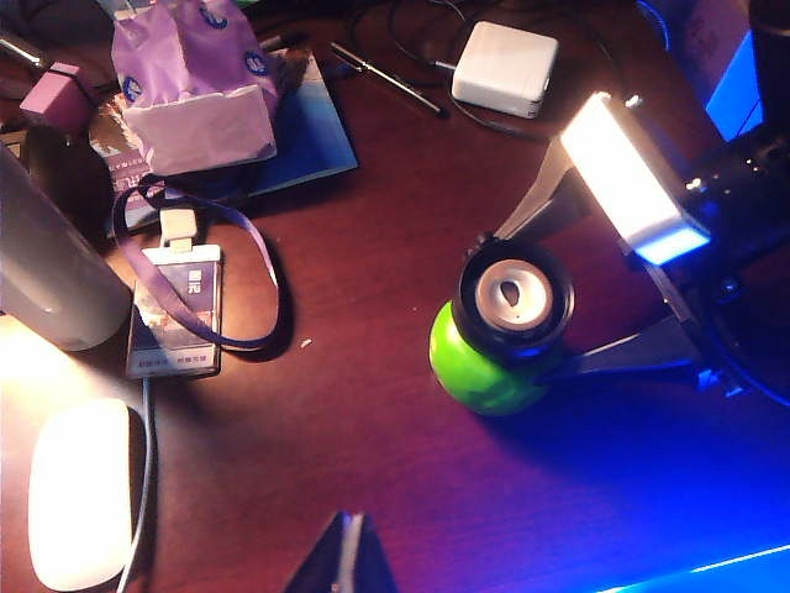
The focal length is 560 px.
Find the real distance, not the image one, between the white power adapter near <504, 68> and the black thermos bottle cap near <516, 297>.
277 mm
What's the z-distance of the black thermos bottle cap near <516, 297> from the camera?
298 mm
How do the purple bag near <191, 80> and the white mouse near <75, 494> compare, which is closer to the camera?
the white mouse
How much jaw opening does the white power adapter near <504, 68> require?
79 mm
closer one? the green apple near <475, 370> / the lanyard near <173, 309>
the green apple
